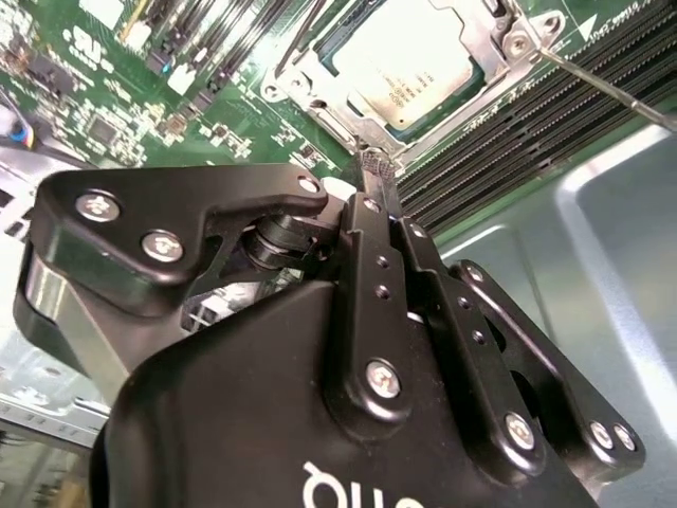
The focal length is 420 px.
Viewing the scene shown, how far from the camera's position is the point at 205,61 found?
0.17 meters

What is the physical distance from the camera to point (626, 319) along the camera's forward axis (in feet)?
0.47

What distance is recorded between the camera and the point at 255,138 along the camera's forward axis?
197 mm

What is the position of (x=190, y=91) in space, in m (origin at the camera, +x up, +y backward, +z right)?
(0.063, -0.164, -0.057)

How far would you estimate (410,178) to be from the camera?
202 millimetres

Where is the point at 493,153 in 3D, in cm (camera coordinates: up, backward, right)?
(4.5, -19.0, 7.1)

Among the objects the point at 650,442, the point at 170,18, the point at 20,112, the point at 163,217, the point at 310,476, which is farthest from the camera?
the point at 20,112

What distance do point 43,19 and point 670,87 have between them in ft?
0.82

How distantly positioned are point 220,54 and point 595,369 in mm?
181

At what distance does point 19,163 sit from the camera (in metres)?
0.23

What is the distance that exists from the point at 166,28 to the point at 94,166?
8.7 centimetres

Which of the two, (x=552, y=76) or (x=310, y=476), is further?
(x=552, y=76)

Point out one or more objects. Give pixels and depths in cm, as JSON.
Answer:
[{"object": "cpu", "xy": [407, 66], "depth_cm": 16.1}]

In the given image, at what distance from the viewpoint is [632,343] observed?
138 mm

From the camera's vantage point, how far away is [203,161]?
0.21 m

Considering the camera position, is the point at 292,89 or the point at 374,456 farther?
the point at 292,89

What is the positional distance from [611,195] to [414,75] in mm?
99

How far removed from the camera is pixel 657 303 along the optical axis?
142 mm
